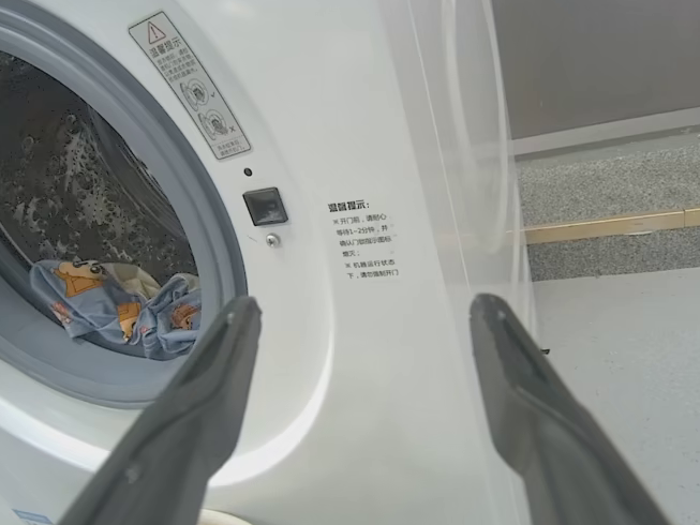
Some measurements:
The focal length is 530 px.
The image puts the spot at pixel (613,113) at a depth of 1.127 m.
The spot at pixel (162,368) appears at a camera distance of 0.501 m.
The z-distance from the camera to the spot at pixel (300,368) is 0.372 m.
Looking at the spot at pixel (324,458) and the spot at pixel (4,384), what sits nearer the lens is the spot at pixel (324,458).
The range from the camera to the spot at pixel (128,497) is 0.065 m.
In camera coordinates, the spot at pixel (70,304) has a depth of 0.518 m.
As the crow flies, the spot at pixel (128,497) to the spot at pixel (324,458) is 0.343 m.
